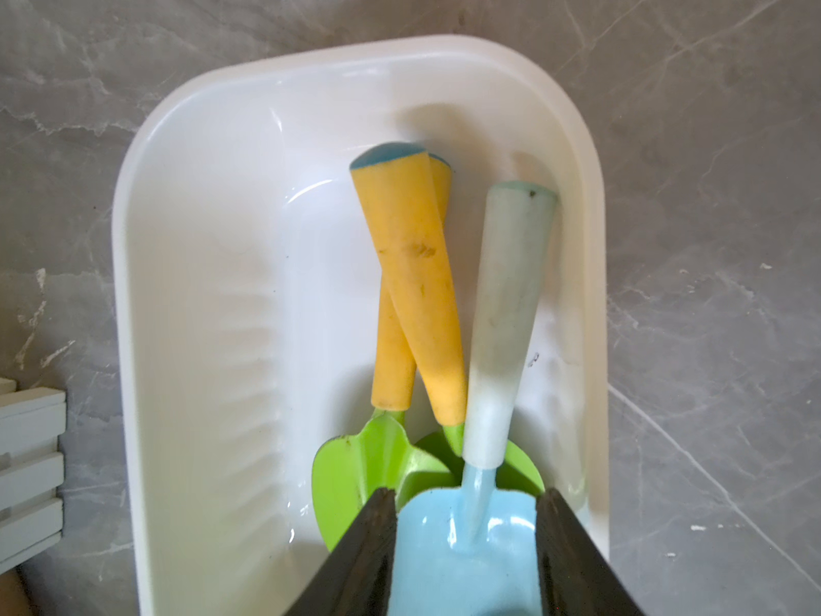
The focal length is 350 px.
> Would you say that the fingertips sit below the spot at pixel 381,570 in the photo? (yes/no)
no
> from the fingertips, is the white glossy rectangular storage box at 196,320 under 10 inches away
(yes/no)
yes
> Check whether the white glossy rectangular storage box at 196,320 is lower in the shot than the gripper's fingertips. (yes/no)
no
